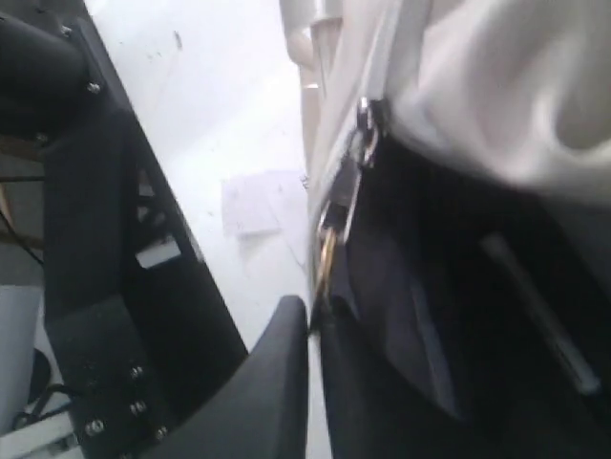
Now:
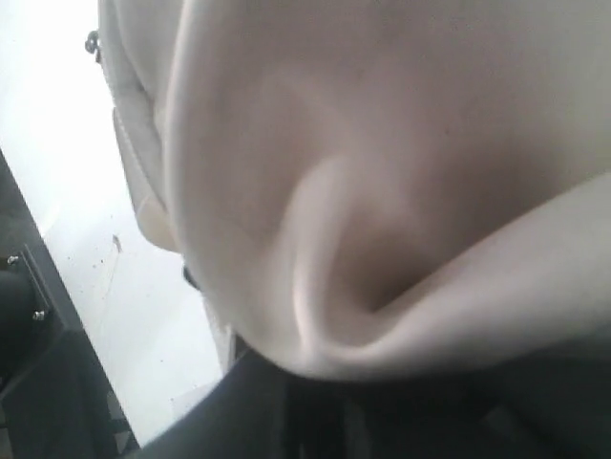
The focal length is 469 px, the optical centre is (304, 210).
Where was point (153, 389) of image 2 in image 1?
[200, 174]
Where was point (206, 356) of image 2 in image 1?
[256, 157]
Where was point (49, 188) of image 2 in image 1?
out of view
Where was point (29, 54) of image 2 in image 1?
out of view
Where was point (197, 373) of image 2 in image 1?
[245, 169]
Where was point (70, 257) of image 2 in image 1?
[122, 42]
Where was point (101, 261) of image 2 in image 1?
[158, 53]
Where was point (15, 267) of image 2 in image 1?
[68, 37]
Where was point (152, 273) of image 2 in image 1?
[211, 77]
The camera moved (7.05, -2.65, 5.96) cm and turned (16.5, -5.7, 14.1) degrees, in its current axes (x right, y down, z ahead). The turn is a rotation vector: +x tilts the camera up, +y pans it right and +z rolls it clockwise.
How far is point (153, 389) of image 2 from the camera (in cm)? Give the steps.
Same point in image 1: (200, 174)
Lens distortion: small
Without the rotation = (200, 174) rotated by (-16.5, 5.7, -14.1) degrees = (257, 330)
Parallax in x = 257 - 153 = 104 px
Pixels from centre = 257 - 304 = -47 px
Depth = (focal length · move right - pixels from centre · move ahead) / parallax = (469 · 7.05 - (-47) · 5.96) / 104 = (3306.45 - (-280.12)) / 104 = 3586.57 / 104 = 34.5 cm
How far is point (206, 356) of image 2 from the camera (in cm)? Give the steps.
Same point in image 1: (256, 157)
Lens distortion: small
Without the rotation = (256, 157) rotated by (-16.5, 5.7, -14.1) degrees = (308, 299)
Parallax in x = 308 - 206 = 102 px
Pixels from centre = 308 - 304 = 4 px
Depth = (focal length · move right - pixels from centre · move ahead) / parallax = (469 · 7.05 - 4 · 5.96) / 102 = (3306.45 - 23.84) / 102 = 3282.61 / 102 = 32.2 cm
